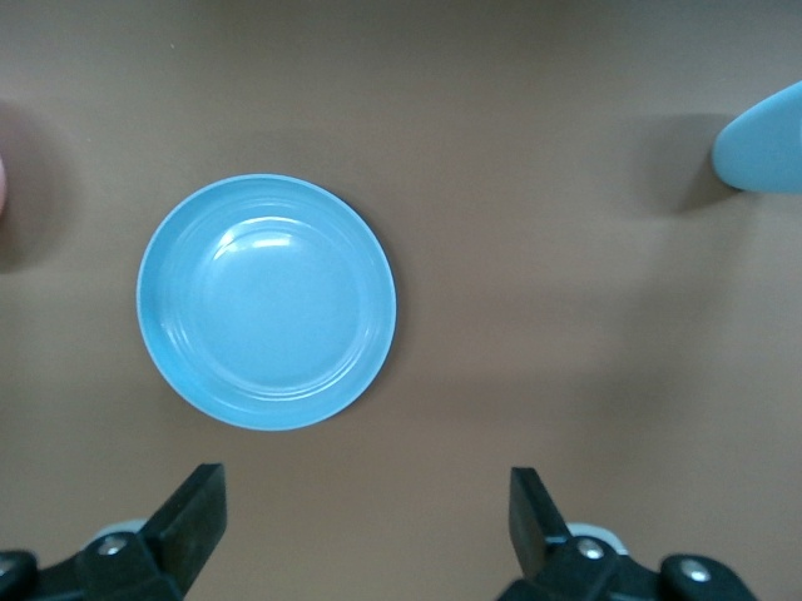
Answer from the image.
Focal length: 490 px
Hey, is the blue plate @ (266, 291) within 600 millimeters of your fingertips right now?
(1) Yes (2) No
1
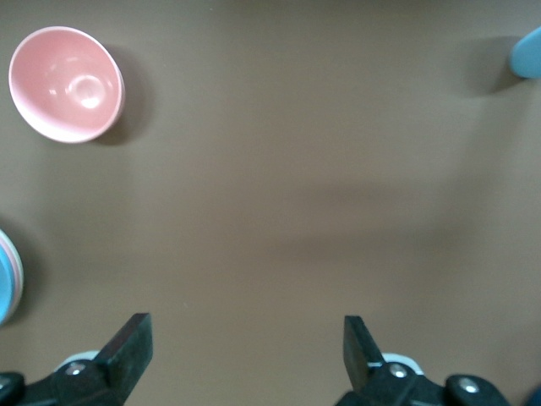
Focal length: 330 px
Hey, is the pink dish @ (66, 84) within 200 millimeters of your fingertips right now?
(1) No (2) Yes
1
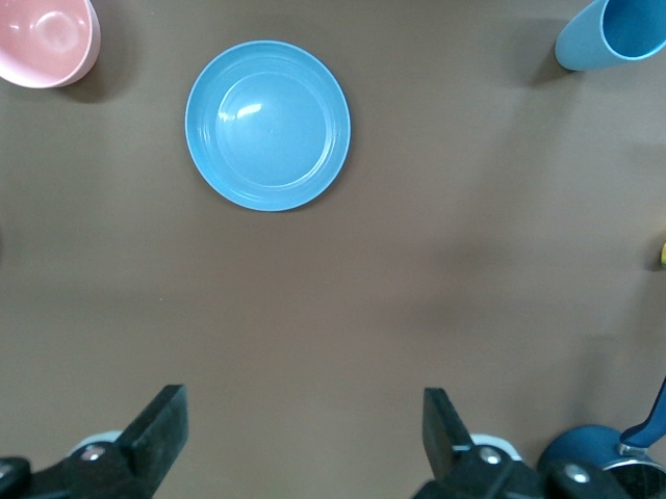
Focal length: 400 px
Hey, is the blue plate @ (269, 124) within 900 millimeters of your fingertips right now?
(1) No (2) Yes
2
